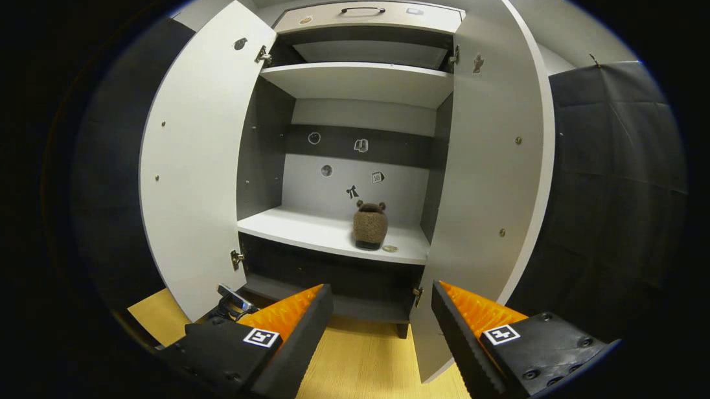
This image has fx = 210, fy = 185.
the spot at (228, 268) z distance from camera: 0.412 metres
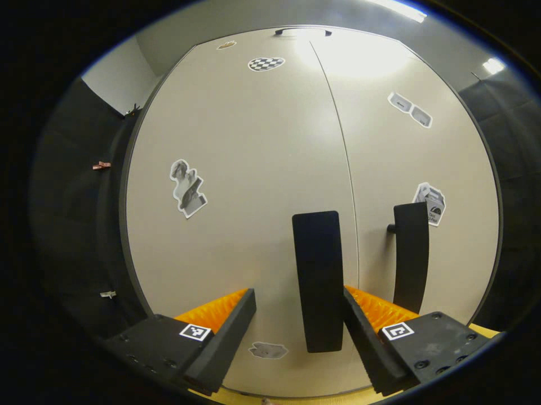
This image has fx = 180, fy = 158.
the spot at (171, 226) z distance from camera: 0.165 metres
